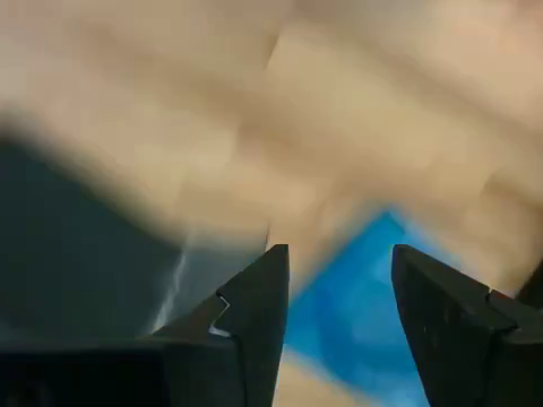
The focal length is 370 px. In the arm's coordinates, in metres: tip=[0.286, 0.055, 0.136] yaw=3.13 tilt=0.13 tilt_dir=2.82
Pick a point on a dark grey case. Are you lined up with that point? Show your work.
Dark grey case: pixel (55, 249)
Going straight down, the gripper lands at: (302, 144)
Gap right in the image ≈ -0.168 m
Gap up in the image ≈ -0.064 m
Image right, in the arm's axes = (cos(yaw), sin(yaw)) = (cos(3.13), sin(3.13)) = (-1.000, 0.012)
Image up, in the arm's axes = (-sin(yaw), cos(yaw)) = (-0.012, -1.000)
Move = gap right · image right + gap up · image up = -0.168 · (-1.000, 0.012) + (-0.064) · (-0.012, -1.000) = (0.169, 0.062) m
Target = tip + move = (0.286, 0.055) + (0.169, 0.062) = (0.455, 0.117) m
Length of the move = √(0.169² + 0.062²) = 0.180 m
Lined up (within 0.02 m)? 0.180 ≥ 0.02, so no
